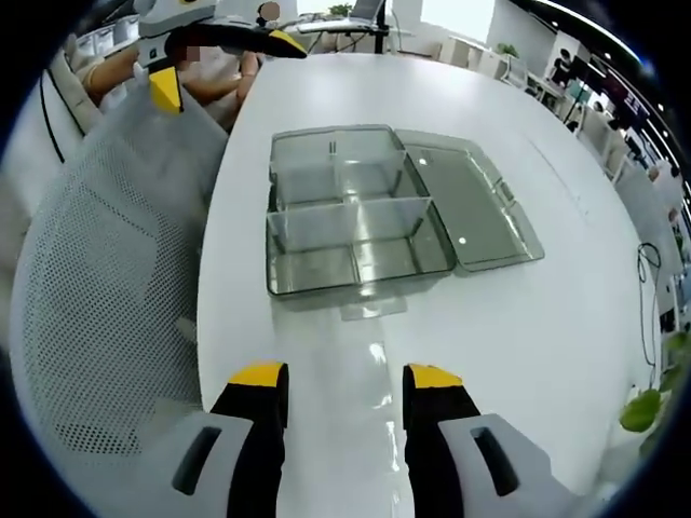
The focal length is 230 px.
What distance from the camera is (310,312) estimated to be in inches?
6.43

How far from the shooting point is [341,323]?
16.1 cm

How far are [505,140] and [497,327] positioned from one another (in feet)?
1.14

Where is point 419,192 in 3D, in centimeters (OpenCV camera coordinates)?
(5.9, -5.8, 17.2)

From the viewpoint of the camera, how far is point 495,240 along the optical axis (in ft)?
0.53

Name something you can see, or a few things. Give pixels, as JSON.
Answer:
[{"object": "mesh chair", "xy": [98, 324]}]

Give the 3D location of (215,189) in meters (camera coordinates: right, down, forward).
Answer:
(-0.148, -0.084, 0.218)

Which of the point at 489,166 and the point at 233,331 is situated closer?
the point at 233,331

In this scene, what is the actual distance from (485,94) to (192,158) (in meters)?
0.71

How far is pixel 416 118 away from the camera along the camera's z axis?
0.29 metres

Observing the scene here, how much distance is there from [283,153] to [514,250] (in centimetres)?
23.2

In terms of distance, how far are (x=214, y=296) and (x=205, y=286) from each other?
0.045ft

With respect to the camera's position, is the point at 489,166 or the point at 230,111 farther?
the point at 230,111

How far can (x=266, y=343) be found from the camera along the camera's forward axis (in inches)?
5.96

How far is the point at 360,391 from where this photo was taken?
139mm

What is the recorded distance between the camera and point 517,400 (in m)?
0.13

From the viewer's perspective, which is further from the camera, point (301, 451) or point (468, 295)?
point (468, 295)

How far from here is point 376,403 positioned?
13.6cm
